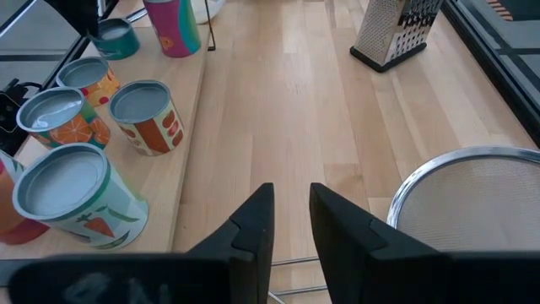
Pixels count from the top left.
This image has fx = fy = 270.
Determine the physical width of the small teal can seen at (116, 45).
My estimate is 5.9 cm.
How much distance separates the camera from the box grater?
Its depth is about 38.9 cm.
